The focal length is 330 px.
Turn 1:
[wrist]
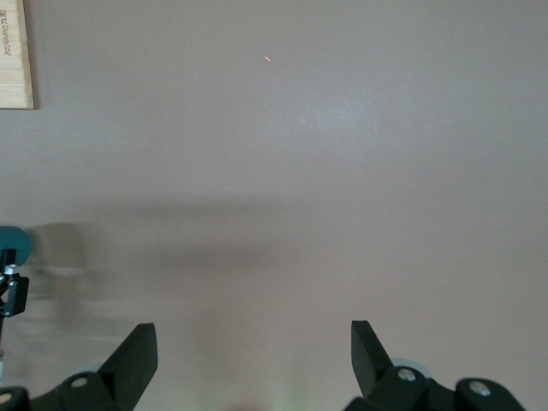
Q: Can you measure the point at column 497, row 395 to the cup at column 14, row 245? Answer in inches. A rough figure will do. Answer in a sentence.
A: distance from the point at column 497, row 395 to the cup at column 14, row 245 is roughly 27 inches
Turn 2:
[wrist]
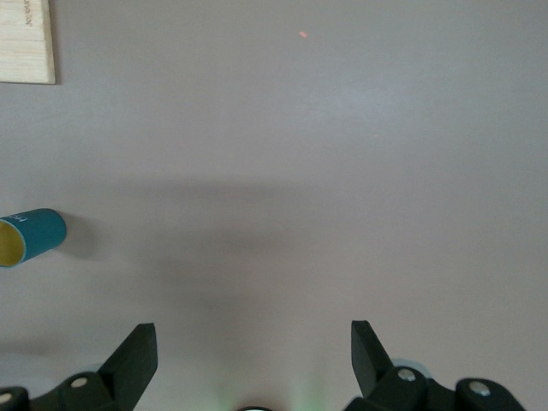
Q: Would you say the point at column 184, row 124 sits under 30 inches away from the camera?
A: Yes.
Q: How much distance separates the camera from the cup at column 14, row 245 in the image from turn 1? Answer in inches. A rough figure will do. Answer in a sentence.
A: The picture puts the cup at column 14, row 245 in the image from turn 1 at a depth of 22 inches.
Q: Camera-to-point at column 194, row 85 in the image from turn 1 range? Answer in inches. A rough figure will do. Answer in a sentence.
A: Along the camera's viewing axis, the point at column 194, row 85 in the image from turn 1 is 22 inches out.
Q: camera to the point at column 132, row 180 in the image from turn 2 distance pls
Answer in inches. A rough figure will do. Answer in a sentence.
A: The depth of the point at column 132, row 180 in the image from turn 2 is 23 inches.
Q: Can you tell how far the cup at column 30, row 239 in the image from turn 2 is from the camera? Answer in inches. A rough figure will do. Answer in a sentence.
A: The cup at column 30, row 239 in the image from turn 2 sits 21 inches from the camera.
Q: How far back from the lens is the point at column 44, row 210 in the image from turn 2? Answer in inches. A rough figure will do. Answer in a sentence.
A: The camera sees the point at column 44, row 210 in the image from turn 2 at a depth of 23 inches.
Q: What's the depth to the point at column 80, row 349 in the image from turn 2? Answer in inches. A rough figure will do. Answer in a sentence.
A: From where the picture was taken, the point at column 80, row 349 in the image from turn 2 is about 26 inches away.
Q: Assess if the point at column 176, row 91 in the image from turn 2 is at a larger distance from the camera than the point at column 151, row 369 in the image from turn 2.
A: Yes.
